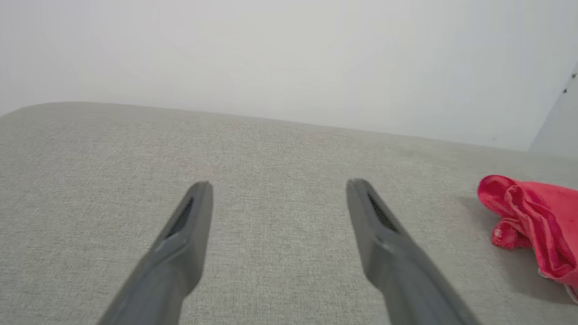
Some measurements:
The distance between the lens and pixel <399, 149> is 49 cm.
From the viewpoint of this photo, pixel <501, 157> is 52 cm away.
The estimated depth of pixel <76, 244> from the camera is 26 cm.
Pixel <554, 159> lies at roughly 56 cm from the camera.
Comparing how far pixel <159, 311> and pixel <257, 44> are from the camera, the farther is pixel <257, 44>.
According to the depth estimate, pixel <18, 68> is 62 cm from the camera.
